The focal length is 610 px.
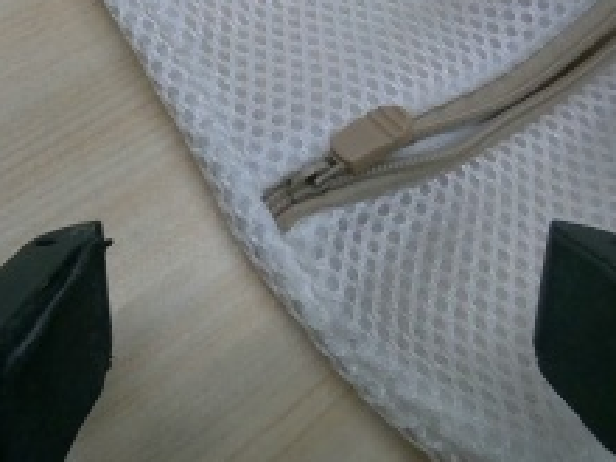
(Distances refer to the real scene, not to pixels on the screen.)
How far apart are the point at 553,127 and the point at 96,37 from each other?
0.364ft

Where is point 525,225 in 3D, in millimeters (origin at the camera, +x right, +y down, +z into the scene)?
(48, -1, 138)

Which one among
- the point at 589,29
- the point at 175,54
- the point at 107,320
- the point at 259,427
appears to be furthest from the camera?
the point at 589,29

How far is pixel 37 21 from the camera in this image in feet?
0.444

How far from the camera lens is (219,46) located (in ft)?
0.455

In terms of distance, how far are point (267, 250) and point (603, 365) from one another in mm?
65

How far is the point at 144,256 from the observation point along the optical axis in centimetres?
12.2

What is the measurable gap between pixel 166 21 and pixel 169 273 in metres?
0.059

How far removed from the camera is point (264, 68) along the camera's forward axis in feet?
0.458

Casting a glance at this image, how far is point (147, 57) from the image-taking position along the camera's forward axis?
13.5 cm

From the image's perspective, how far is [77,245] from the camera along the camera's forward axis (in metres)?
0.082

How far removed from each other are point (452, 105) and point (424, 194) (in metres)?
0.025

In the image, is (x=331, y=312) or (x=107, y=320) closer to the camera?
(x=107, y=320)

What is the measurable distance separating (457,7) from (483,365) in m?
0.090

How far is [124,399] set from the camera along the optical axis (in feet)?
0.366

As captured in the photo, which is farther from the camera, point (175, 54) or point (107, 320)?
point (175, 54)

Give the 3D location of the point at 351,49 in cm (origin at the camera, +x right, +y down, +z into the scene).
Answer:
(1.0, -4.4, 14.6)

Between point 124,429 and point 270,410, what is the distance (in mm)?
27

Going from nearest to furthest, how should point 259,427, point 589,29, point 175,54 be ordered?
point 259,427, point 175,54, point 589,29

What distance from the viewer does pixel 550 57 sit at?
0.154 metres

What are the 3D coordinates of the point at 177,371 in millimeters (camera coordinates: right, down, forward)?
(-25, 27, 115)

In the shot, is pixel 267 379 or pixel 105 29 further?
pixel 105 29

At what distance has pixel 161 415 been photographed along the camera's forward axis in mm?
112
